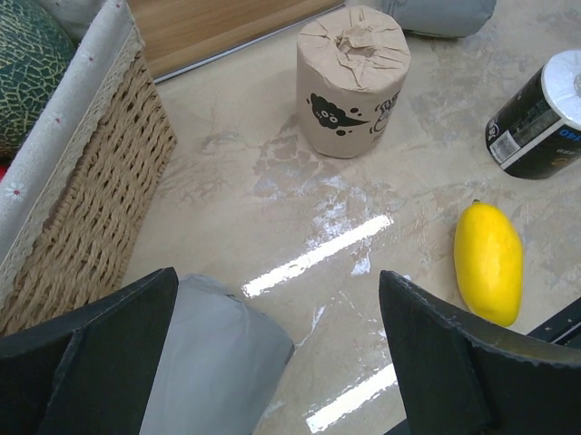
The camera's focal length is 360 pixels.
- How far back from the lens is point (x=334, y=59) (centimeters)? Reply in plain English.
- The z-distance from the camera to point (x=334, y=59) is 31.5 centimeters.
- Which object, point (x=165, y=163) or point (x=70, y=120), has more distance to the camera? Reply in plain English.
- In this photo, of point (x=165, y=163) and point (x=70, y=120), the more distant one is point (x=165, y=163).
- Estimate depth: point (x=560, y=142). [centimeters] Reply in plain English.
- The distance from the camera to point (x=560, y=142) comes out to 35.2 centimeters.
- How far does the camera sit from point (x=384, y=101) (centimeters)? Reply in plain English.
- Point (x=384, y=101) appears at a camera distance of 32.7 centimeters.
- Of point (x=146, y=141) and point (x=73, y=355), which sits deeper in the scene? Reply in plain English.
- In this photo, of point (x=146, y=141) and point (x=73, y=355), the more distant one is point (x=146, y=141).
- Estimate the distance that separates point (x=560, y=142) and point (x=334, y=59). [centimeters] Reply in plain English.
- The distance of point (x=560, y=142) from point (x=334, y=59) is about 24.4 centimeters.
